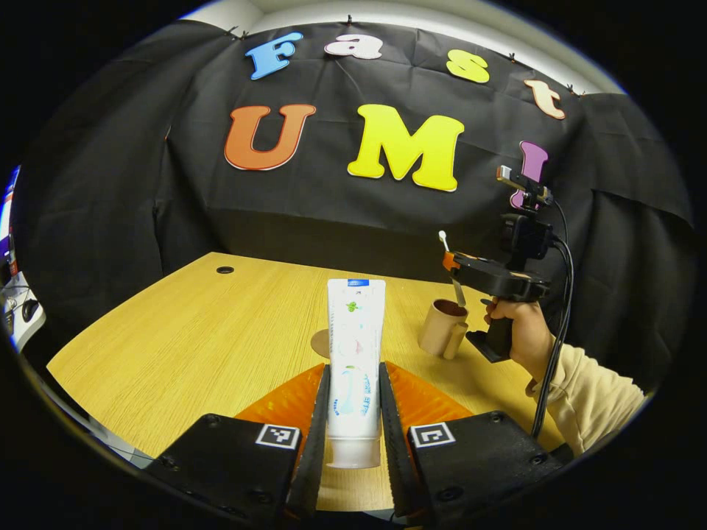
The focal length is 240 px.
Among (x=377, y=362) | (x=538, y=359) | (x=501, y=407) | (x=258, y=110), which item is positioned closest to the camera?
(x=377, y=362)

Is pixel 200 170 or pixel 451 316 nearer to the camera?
pixel 451 316

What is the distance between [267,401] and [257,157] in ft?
2.447

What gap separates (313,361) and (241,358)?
0.115 meters

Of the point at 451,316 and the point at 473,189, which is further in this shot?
the point at 473,189

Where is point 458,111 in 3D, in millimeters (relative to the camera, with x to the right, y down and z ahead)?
(360, -608, 588)

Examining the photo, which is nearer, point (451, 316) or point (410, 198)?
point (451, 316)

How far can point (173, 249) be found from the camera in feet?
2.141

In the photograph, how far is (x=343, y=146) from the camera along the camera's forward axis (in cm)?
63.1

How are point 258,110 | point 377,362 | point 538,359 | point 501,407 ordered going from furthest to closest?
1. point 258,110
2. point 501,407
3. point 538,359
4. point 377,362

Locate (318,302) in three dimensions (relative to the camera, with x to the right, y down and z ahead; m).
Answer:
(-0.081, 0.098, 0.537)

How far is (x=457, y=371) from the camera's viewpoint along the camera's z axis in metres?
0.348

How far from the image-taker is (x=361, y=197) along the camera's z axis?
0.679 meters

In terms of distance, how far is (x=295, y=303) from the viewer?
512mm

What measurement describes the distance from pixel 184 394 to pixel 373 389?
281 mm

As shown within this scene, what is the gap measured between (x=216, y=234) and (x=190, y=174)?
260 millimetres

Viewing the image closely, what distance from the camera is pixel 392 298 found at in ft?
2.001

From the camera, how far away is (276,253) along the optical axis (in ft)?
2.370

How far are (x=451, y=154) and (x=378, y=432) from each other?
80.7cm

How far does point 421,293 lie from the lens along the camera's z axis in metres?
0.676

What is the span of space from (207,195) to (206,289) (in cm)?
38.3

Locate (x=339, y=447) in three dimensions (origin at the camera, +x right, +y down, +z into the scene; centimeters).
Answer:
(-0.8, 11.1, 9.0)

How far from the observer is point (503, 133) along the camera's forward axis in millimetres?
609
